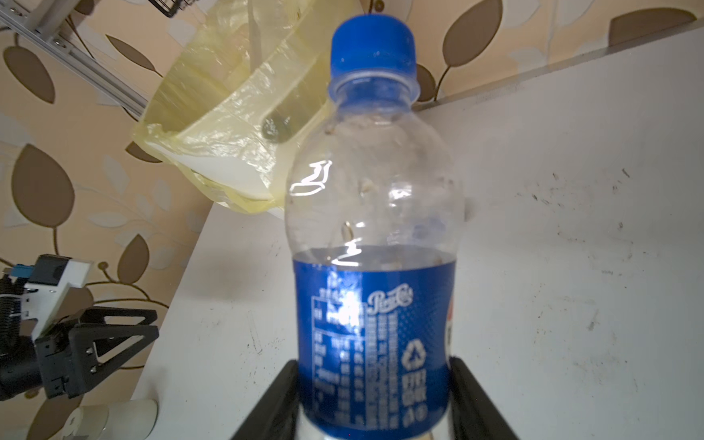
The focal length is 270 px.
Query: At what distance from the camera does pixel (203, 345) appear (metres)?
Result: Depth: 0.555 metres.
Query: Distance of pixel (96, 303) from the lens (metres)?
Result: I'd estimate 0.638 metres.
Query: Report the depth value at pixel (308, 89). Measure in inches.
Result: I'd say 8.8 inches.
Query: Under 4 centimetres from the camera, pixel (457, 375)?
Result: no
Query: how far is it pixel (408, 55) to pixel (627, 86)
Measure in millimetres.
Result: Best guess: 449 millimetres.
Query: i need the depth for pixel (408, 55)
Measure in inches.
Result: It's 3.7 inches away.
